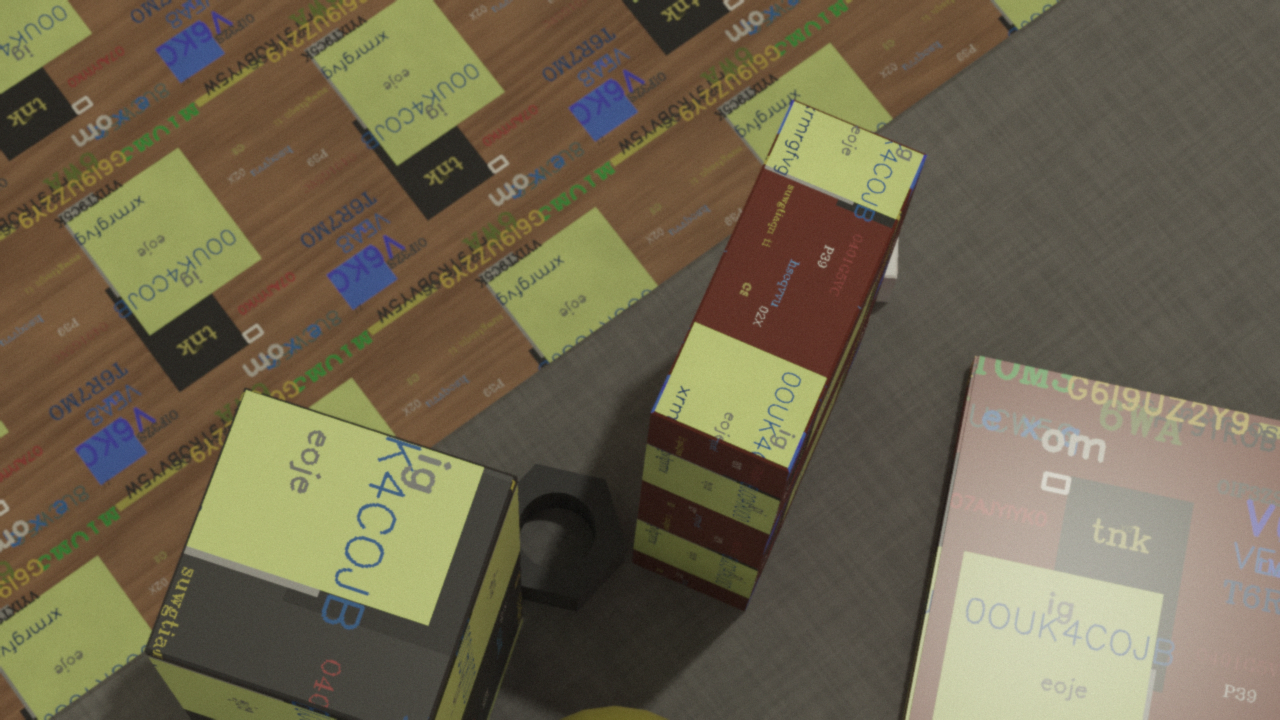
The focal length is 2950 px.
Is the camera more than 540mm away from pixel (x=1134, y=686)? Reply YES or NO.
YES.
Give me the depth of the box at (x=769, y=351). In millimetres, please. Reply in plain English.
The depth of the box at (x=769, y=351) is 761mm.
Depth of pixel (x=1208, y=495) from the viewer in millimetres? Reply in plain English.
The estimated depth of pixel (x=1208, y=495) from the camera is 924mm.
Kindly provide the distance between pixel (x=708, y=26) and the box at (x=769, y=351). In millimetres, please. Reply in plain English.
From pixel (x=708, y=26) to the box at (x=769, y=351) it is 995mm.
